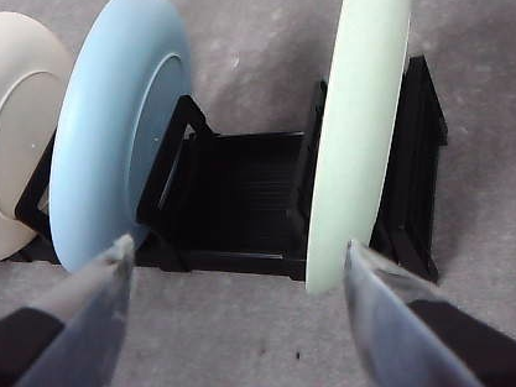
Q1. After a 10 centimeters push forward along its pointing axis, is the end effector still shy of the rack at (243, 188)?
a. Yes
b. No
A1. a

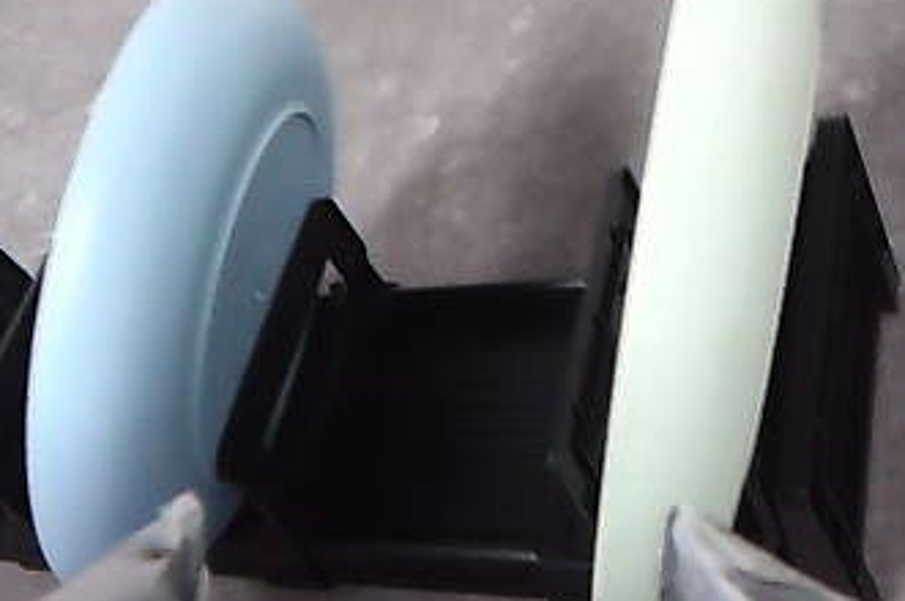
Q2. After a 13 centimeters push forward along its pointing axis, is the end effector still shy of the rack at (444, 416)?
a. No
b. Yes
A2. b

